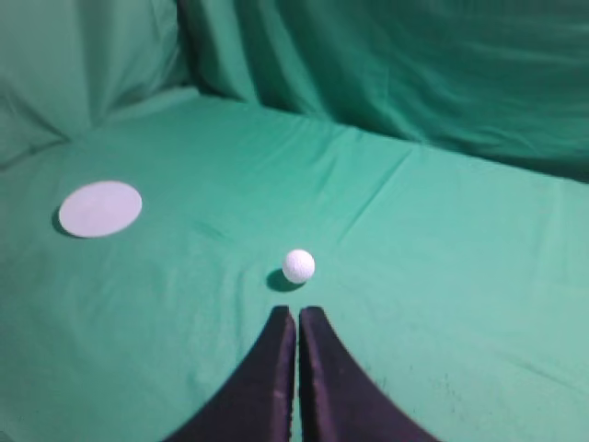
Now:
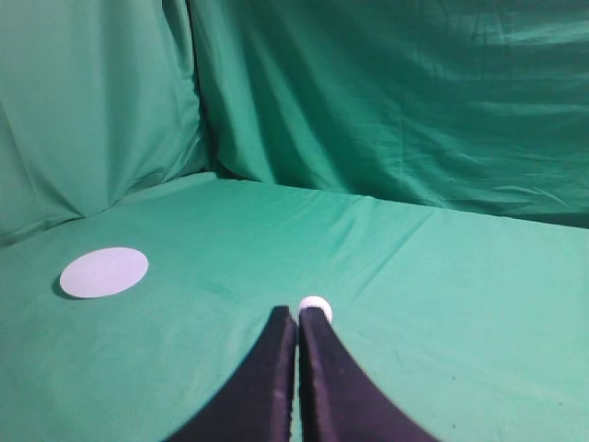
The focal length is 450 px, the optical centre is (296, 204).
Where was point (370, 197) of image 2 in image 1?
[353, 128]
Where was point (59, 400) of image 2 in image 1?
[80, 341]
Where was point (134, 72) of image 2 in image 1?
out of view
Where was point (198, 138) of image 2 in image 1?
[178, 50]
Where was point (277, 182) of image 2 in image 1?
[261, 103]
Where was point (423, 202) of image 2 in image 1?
[405, 136]
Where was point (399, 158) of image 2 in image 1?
[385, 90]
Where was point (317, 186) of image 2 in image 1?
[301, 110]
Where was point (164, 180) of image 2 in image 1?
[145, 95]
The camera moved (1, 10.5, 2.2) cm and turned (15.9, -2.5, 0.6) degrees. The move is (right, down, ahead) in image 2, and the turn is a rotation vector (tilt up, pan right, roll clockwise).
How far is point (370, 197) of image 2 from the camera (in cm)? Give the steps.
In image 1: (353, 128)
Lens distortion: small
With the camera's turn undone = (353, 128) rotated by (-15.9, 2.5, -0.6) degrees = (373, 253)
Disparity in y = 253 - 197 = 56 px
Pixels from centre = 253 - 204 = 49 px
Depth = (focal length * move down - pixels from centre * move ahead) / disparity = (450 * 10.5 - 49 * 2.2) / 56 = (4725 - 107.8) / 56 = 4617.2 / 56 = 82.5 cm
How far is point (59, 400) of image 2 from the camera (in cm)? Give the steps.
In image 1: (80, 341)
Lens distortion: small
With the camera's turn undone = (80, 341) rotated by (-15.9, 2.5, -0.6) degrees = (79, 492)
Disparity in y = 492 - 400 = 92 px
Pixels from centre = 492 - 204 = 288 px
Depth = (focal length * move down - pixels from centre * move ahead) / disparity = (450 * 10.5 - 288 * 2.2) / 92 = (4725 - 633.6) / 92 = 4091.4 / 92 = 44.5 cm
